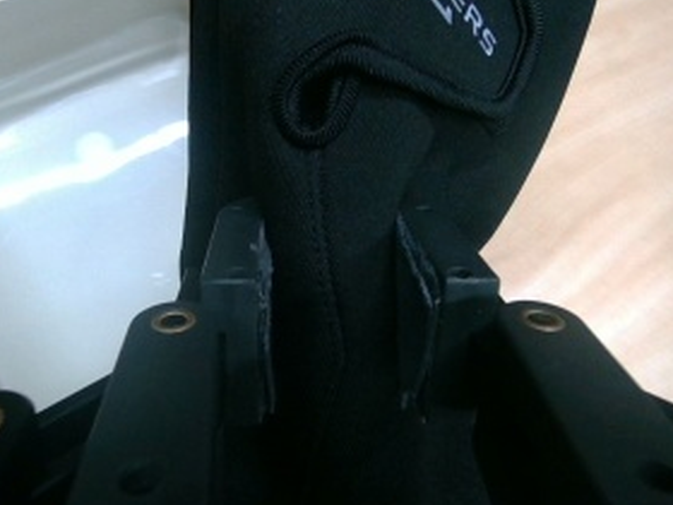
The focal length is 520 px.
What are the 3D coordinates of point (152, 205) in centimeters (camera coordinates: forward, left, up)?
(25.1, 9.2, 2.3)

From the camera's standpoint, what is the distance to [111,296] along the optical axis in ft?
0.79

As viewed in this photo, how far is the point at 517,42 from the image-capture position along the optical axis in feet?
0.39

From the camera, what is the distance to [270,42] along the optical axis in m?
0.09

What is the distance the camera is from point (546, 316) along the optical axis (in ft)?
0.26

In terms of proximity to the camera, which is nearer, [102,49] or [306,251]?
[306,251]

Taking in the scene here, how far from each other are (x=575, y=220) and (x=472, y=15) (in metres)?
0.24

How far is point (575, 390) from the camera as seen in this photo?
6.4 cm

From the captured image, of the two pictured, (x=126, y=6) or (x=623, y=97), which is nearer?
(x=126, y=6)

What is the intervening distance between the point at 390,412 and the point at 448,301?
0.03 meters

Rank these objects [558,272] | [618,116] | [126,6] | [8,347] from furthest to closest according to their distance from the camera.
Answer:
[618,116] > [558,272] > [126,6] > [8,347]

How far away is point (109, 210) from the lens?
0.805ft

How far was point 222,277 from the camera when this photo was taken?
0.256 ft

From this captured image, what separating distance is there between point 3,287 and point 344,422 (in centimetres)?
20.3

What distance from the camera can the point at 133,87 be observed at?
0.26 meters

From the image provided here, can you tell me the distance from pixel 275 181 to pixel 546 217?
0.25 metres

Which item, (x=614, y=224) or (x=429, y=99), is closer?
(x=429, y=99)

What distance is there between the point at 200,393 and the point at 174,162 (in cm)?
21.8

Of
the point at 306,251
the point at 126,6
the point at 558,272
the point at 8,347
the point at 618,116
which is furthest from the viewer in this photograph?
the point at 618,116

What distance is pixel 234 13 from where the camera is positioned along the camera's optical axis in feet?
0.30

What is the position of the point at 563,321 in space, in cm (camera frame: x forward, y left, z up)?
(7.8, -3.2, -1.0)

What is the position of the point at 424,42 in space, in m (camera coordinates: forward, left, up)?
(0.101, -0.017, 0.040)

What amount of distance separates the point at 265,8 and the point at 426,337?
0.06 metres
